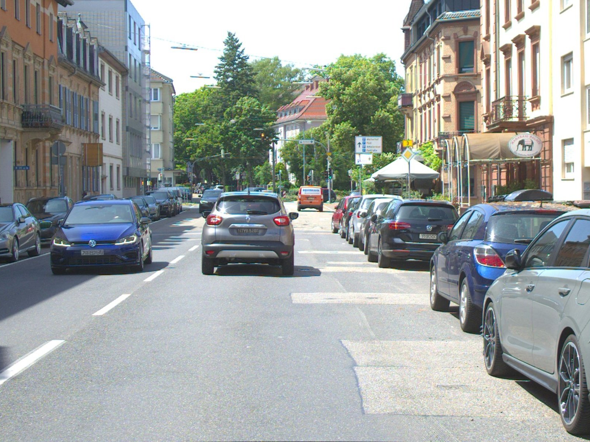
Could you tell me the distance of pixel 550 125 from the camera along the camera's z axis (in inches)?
1757

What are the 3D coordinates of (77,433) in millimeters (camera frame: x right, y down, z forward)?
(-1394, 1353, 8097)

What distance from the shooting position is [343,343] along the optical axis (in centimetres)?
1351

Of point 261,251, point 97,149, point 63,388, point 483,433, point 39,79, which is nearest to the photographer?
point 483,433

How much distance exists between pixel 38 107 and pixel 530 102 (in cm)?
2081

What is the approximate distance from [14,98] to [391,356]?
124 feet

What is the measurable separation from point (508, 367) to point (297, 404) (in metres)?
1.93

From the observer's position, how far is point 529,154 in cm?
4360

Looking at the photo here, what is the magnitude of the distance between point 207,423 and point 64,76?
52.9 metres

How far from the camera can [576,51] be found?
1611 inches

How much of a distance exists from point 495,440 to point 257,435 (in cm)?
153

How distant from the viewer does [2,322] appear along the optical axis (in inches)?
613

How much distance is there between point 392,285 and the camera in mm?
22258

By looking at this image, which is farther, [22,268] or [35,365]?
[22,268]

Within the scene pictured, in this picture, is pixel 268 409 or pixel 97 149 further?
pixel 97 149

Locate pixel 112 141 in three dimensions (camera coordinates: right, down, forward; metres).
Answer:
(-10.90, -4.71, 75.47)

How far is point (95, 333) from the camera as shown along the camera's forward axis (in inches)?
549

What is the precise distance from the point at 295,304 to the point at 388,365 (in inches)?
254

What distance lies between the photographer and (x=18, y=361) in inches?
454

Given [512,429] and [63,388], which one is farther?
[63,388]

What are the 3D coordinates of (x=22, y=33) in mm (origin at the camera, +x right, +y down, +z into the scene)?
(-10678, -7312, 49464)

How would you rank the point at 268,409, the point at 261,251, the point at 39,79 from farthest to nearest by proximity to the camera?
the point at 39,79 > the point at 261,251 > the point at 268,409

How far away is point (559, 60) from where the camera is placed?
4308 cm
